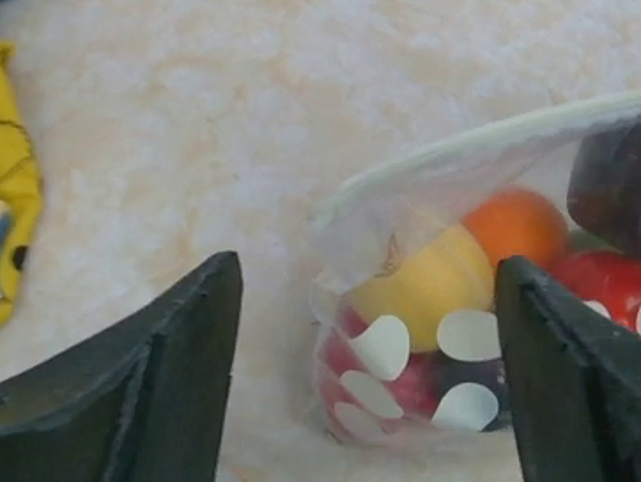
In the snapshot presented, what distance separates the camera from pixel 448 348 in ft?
0.886

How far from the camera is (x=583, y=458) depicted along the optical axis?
3.47 inches

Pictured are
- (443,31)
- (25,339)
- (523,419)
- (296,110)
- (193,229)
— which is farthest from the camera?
(443,31)

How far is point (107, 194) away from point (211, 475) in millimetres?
342

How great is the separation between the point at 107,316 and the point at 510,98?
309 mm

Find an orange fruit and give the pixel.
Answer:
[521,231]

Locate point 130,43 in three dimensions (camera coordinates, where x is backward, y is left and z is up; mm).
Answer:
(-490, 135, 141)

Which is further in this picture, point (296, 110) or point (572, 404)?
point (296, 110)

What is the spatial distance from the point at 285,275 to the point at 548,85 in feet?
0.797

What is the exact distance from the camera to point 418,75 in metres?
0.493

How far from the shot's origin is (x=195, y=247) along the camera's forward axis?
43.0cm

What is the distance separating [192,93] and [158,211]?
92 millimetres

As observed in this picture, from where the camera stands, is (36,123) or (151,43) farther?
(151,43)

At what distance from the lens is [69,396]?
0.081 meters

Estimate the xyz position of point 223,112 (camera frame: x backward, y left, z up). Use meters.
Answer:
(-0.471, 0.065, 0.088)

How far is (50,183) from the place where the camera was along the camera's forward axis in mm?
442

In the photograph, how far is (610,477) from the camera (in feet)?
0.257

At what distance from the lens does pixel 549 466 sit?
105 millimetres
